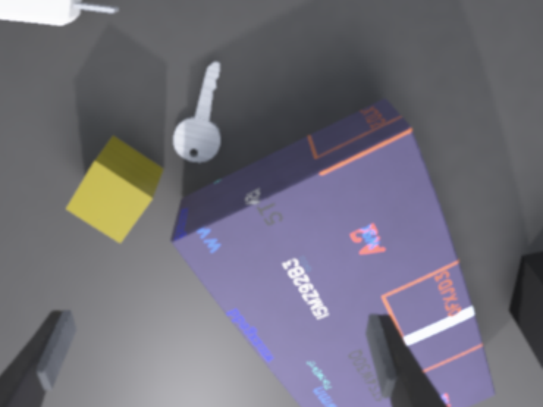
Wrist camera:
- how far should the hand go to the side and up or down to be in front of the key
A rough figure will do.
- 0 in left, 1 in up
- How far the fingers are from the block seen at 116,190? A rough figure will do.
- 3 in
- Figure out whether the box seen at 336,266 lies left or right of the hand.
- right
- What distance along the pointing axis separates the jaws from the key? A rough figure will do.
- 4 in
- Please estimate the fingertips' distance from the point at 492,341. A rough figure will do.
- 9 in
